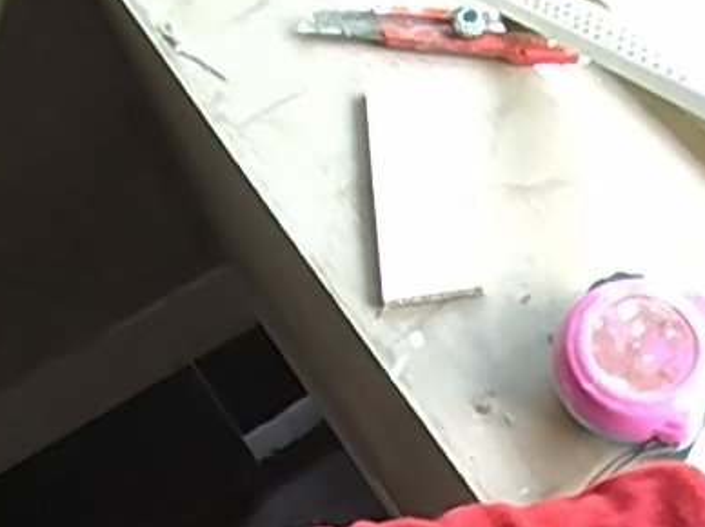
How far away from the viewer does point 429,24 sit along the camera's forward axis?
0.663 metres

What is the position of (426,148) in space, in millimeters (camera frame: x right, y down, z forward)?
(43, -67, 614)

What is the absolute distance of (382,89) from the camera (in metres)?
0.652

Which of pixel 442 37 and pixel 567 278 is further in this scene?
pixel 442 37

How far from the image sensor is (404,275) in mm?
565

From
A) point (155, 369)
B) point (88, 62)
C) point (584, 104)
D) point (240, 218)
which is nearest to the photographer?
point (584, 104)

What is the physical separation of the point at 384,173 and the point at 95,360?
0.785 metres

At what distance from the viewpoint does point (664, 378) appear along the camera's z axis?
47.5cm

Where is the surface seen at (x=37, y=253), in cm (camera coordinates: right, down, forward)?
(-32.7, -0.9, 112.0)

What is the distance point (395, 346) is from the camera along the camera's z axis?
55.4cm

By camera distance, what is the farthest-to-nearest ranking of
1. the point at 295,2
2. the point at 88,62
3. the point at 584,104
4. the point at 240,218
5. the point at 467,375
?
the point at 240,218
the point at 88,62
the point at 295,2
the point at 584,104
the point at 467,375

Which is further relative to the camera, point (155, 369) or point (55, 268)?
point (155, 369)

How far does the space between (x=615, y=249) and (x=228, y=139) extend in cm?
24.3

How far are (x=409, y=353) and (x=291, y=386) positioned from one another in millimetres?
903

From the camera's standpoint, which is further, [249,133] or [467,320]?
[249,133]

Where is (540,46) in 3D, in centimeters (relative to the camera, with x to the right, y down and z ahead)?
(11.5, -13.2, 64.1)

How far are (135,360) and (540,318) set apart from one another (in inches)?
34.13

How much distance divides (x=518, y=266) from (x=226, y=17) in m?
0.288

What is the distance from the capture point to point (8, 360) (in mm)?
1217

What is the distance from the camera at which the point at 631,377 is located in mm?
476

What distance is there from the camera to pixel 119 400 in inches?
54.36

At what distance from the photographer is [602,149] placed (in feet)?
2.007

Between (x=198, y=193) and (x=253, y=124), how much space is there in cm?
46.6
